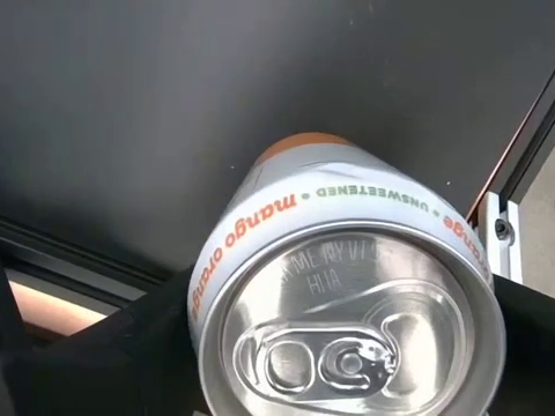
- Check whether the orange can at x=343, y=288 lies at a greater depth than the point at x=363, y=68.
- No
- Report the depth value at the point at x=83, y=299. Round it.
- Roughly 19 centimetres
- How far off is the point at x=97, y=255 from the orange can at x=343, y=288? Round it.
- Roughly 17 centimetres
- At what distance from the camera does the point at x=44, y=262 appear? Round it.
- Roughly 19 centimetres
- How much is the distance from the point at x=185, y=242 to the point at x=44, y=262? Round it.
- Roughly 7 centimetres
